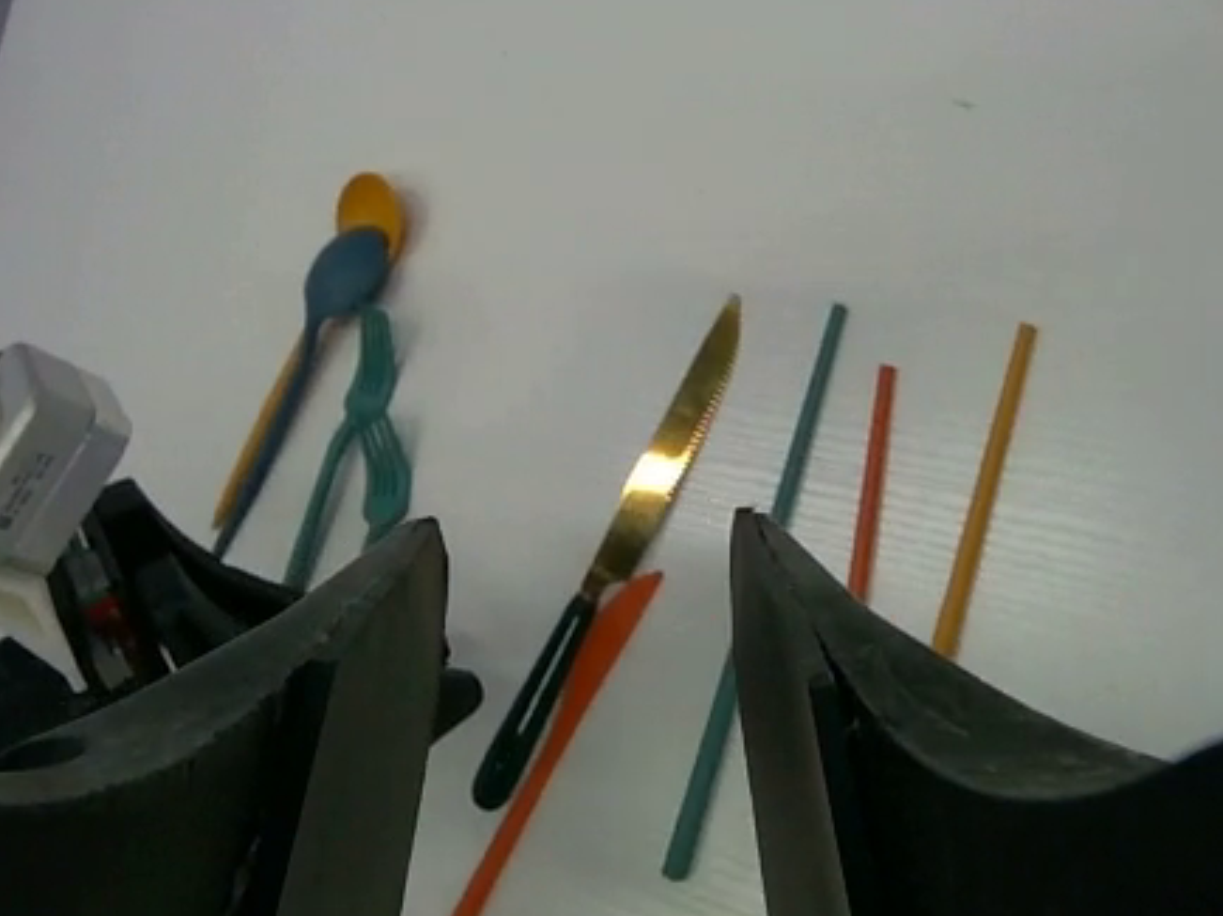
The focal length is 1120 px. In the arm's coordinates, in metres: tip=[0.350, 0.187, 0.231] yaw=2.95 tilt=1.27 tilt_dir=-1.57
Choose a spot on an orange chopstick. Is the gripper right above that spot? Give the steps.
Orange chopstick: pixel (624, 613)
Going straight down, the gripper lands at: (1001, 666)
Gap right in the picture ≈ -0.121 m
Gap up in the picture ≈ 0.026 m
Picture right, in the arm's axes = (cos(yaw), sin(yaw)) = (cos(2.95), sin(2.95)) = (-0.982, 0.190)
Picture up, in the arm's axes = (-sin(yaw), cos(yaw)) = (-0.190, -0.982)
Move = gap right × picture right + gap up × picture up = -0.121 × (-0.982, 0.190) + 0.026 × (-0.190, -0.982) = (0.114, -0.049) m
New position = tip + move = (0.350, 0.187) + (0.114, -0.049) = (0.464, 0.138) m
Distance to move = √(0.114² + (-0.049)²) = 0.124 m
Lined up (within 0.02 m)? 0.124 ≥ 0.02, so no
